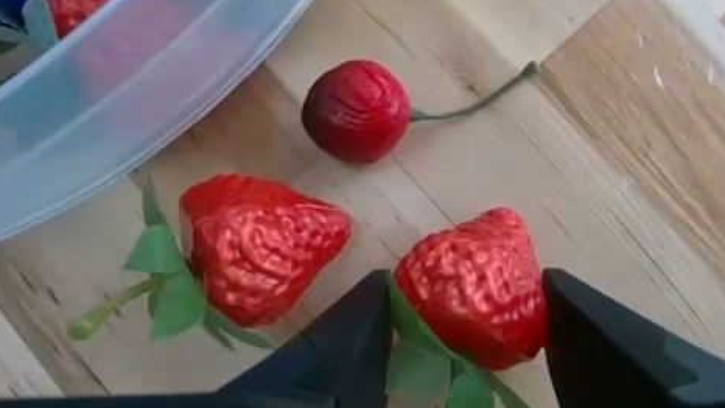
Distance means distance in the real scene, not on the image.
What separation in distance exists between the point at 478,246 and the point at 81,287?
97 mm

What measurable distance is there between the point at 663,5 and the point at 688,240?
5.8cm

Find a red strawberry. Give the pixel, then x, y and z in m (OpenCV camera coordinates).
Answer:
(473, 290), at (0.021, 0.016, 0.091)

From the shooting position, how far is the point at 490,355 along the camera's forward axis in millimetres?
93

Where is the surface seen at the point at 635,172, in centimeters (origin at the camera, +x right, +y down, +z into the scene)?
(6.4, -0.8, 11.2)

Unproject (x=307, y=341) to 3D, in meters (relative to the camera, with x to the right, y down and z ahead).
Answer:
(-0.008, 0.020, 0.074)

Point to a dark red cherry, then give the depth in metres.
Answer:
(357, 109), 0.106 metres

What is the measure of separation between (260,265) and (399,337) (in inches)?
1.18

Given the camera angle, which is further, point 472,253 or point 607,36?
point 607,36

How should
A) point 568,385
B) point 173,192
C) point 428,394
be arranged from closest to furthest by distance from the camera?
1. point 568,385
2. point 428,394
3. point 173,192

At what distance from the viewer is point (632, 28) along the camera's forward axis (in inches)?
4.57

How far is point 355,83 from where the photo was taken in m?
0.11

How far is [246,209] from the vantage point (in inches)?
3.87

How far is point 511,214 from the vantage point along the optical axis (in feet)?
0.35

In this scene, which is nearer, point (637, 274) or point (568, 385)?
point (568, 385)

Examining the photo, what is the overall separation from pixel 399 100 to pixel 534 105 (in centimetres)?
3.5

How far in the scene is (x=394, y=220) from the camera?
0.12 meters

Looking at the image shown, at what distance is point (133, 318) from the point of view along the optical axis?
0.419ft

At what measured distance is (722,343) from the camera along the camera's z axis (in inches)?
4.10
